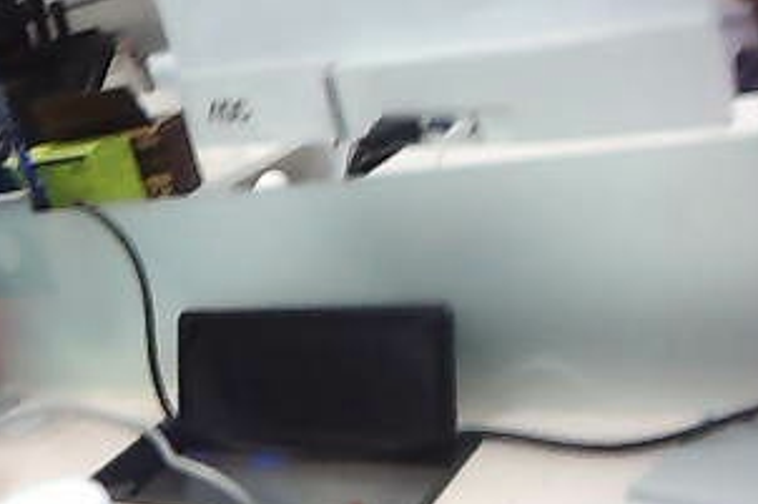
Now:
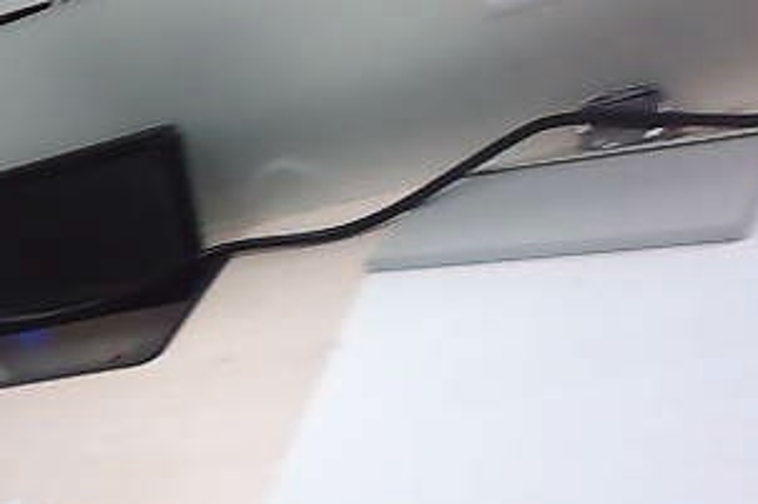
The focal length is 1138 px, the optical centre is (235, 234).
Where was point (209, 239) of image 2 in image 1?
[463, 416]
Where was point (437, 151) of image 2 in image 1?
[708, 387]
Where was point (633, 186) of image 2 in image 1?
out of view
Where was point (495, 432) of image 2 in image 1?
out of view
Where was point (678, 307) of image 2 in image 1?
out of view
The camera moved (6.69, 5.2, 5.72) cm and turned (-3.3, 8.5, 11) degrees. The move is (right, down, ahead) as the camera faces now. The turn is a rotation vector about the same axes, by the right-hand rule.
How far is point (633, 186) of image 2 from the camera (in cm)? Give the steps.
Same point in image 1: out of view, so can't triangulate
Depth: about 52.8 cm
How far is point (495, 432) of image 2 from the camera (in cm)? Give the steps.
Same point in image 1: out of view, so can't triangulate
Depth: about 41.5 cm
